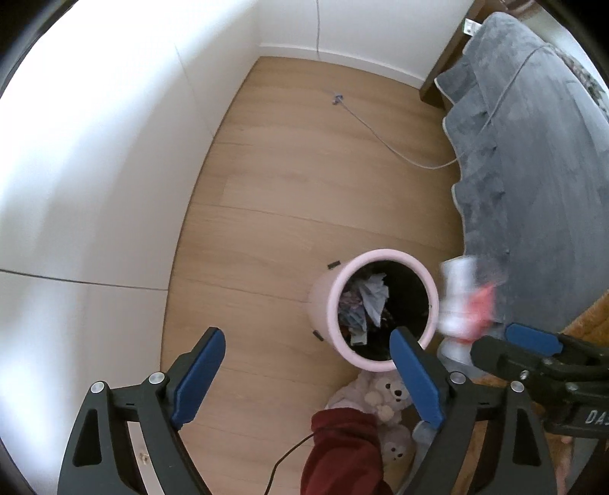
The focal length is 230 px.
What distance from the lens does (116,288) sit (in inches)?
12.12

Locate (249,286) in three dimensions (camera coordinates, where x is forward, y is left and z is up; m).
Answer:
(0.520, 0.127, -0.049)

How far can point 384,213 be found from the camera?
0.561 m

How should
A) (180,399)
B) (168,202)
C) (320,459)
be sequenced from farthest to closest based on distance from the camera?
(168,202)
(320,459)
(180,399)

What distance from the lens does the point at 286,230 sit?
54.0 centimetres

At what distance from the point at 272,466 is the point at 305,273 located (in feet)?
1.771

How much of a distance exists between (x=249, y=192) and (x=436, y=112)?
0.736m

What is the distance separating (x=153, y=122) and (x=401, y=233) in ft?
1.972

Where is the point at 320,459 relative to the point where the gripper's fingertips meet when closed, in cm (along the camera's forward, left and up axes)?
(16.8, -2.5, -29.6)

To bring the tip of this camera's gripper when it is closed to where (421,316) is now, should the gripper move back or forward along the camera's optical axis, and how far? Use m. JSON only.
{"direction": "forward", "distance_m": 0.207}

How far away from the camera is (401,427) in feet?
1.495

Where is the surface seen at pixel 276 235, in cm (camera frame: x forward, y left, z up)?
(53.8, 6.7, 7.0)

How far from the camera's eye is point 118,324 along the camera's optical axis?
1.042ft

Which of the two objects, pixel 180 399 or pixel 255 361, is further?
pixel 255 361

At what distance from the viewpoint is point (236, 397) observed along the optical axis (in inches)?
19.07

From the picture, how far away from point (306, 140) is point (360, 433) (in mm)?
685

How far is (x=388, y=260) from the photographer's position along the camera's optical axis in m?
0.332

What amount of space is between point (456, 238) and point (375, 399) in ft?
1.564

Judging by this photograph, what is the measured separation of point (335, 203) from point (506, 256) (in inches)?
15.67

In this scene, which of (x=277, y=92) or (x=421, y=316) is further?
(x=277, y=92)

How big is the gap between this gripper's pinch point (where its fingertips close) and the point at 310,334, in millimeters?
404

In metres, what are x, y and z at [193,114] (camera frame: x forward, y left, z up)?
(0.410, 0.255, 0.344)

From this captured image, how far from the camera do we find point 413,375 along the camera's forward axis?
80 mm

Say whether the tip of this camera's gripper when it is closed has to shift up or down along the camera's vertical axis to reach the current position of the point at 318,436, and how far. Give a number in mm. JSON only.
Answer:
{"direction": "down", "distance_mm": 282}

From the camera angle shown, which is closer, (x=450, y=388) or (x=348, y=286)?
(x=450, y=388)

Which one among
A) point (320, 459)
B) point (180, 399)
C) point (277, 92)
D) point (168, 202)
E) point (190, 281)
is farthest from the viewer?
point (277, 92)

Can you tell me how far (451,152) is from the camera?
23.98 inches
